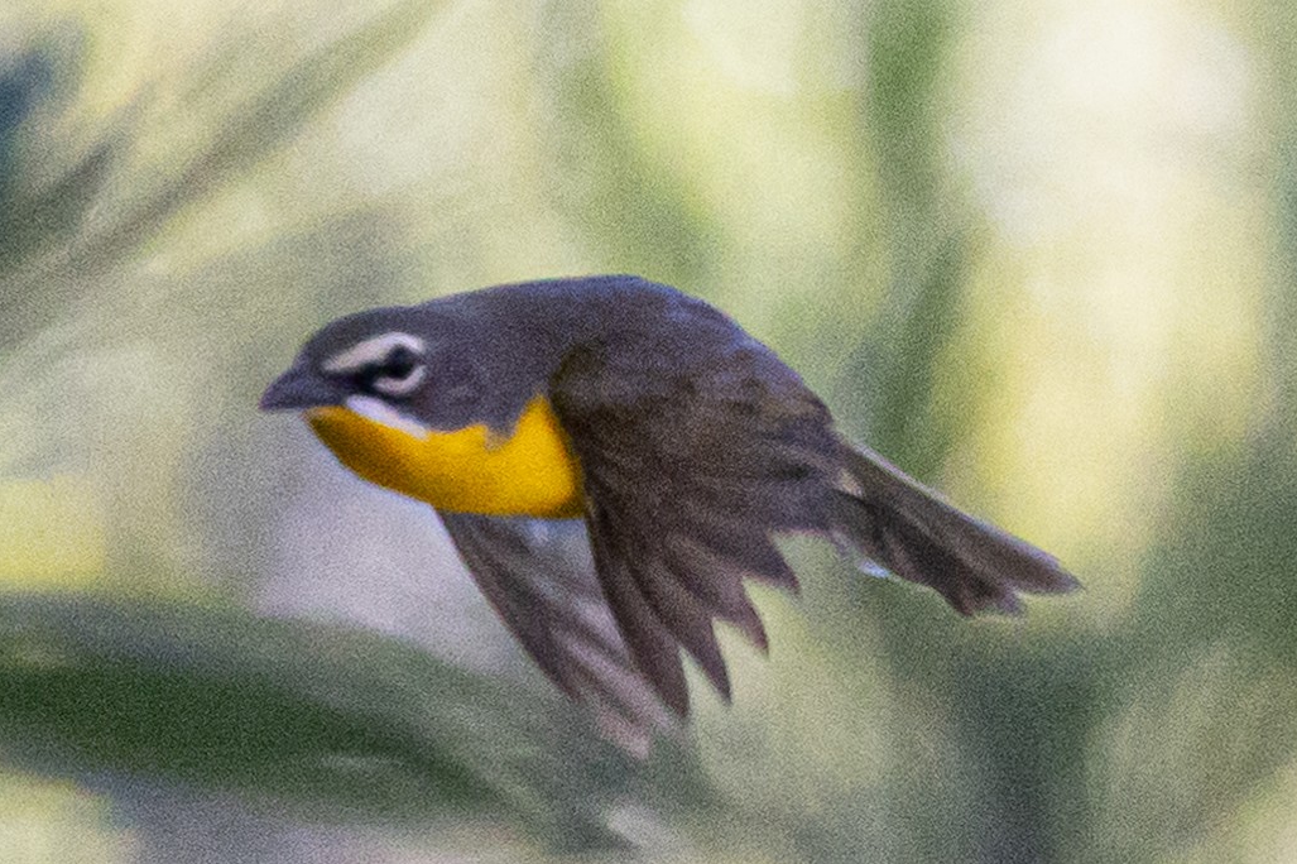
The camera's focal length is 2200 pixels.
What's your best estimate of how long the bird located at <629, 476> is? In the real world, the longest dimension of the bird located at <629, 476> is about 165 millimetres.
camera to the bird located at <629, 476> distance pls The bird located at <629, 476> is at a depth of 433 millimetres.
